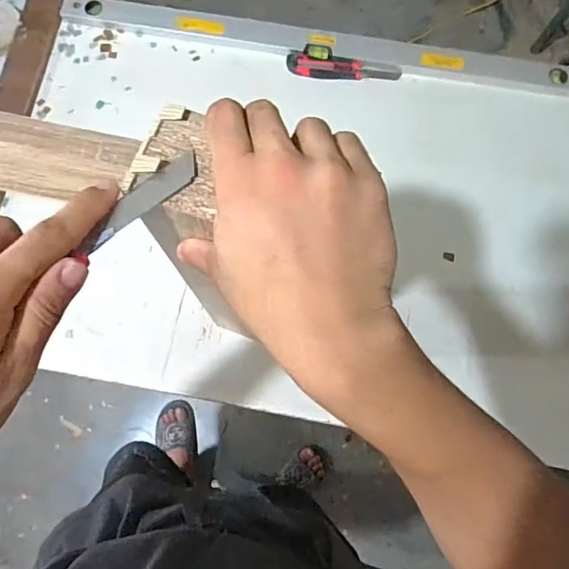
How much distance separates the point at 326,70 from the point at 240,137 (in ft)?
2.443

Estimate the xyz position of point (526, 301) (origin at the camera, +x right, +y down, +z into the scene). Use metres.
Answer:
(0.418, 0.029, 0.890)

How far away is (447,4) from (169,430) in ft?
6.213

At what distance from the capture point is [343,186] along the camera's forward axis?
24.5 cm

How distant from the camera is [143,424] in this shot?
159.3 cm

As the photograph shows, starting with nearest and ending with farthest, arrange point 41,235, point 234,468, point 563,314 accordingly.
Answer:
1. point 41,235
2. point 563,314
3. point 234,468

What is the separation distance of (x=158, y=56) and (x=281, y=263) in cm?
84.3

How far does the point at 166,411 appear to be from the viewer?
5.216 ft

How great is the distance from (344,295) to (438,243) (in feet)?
2.170

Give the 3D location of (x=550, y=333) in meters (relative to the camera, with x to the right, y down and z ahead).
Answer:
(0.448, 0.083, 0.870)

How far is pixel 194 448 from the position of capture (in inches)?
62.18

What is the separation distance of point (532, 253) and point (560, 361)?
0.641ft

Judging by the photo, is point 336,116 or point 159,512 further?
point 336,116

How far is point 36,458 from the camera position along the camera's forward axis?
1579mm

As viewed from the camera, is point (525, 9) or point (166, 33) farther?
point (525, 9)

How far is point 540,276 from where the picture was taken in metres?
0.899

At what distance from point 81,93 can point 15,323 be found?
0.816 meters

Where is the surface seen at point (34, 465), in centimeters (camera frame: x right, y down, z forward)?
(-79.9, 57.8, 157.4)

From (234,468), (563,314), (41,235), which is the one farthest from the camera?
(234,468)

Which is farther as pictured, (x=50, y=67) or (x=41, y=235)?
(x=50, y=67)

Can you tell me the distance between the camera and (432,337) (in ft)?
2.668

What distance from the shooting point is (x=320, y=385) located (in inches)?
9.83

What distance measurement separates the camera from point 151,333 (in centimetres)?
85.9
